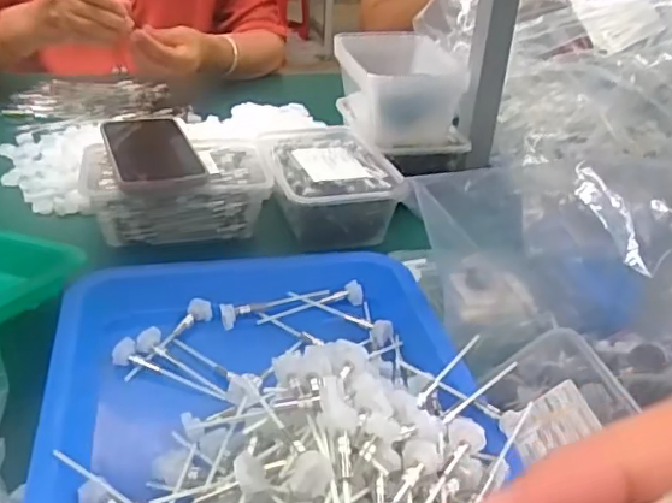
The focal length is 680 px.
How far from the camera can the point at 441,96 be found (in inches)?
27.19

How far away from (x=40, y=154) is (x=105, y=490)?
50.4 cm

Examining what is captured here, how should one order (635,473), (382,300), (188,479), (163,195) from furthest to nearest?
(163,195) → (382,300) → (188,479) → (635,473)

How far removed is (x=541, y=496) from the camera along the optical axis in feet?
0.31

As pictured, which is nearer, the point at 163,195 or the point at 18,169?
the point at 163,195

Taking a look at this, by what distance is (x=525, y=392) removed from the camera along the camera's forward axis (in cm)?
42.6

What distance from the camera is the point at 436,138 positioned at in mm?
742

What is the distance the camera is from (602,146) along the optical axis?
0.66 metres

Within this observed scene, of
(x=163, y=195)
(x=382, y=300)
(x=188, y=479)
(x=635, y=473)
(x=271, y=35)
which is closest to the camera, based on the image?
(x=635, y=473)

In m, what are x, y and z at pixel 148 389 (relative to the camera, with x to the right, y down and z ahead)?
(-0.125, 0.092, 0.455)

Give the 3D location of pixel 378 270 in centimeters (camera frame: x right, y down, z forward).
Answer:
(3.5, 1.5, 55.2)

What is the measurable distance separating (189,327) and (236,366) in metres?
0.06

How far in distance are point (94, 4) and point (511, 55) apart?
19.25 inches

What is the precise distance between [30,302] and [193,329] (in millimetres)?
135

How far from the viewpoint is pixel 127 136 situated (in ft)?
2.94

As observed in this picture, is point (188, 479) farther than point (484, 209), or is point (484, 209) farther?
point (484, 209)

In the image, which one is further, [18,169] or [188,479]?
[18,169]

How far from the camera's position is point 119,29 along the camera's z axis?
83.4cm

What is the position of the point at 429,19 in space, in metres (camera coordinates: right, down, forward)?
(0.114, -0.284, 0.837)

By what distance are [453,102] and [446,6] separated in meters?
0.18

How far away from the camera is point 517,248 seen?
0.59 meters

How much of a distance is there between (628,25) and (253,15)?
58.4cm

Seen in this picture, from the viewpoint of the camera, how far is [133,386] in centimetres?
45.7
